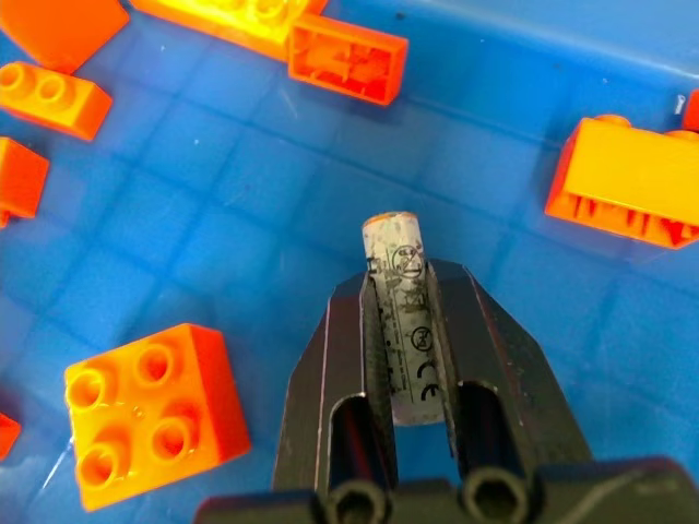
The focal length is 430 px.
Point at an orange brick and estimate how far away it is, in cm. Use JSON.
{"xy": [154, 404], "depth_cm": 9.3}
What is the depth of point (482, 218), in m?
0.120
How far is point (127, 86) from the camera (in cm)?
14.4
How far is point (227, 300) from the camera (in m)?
0.122
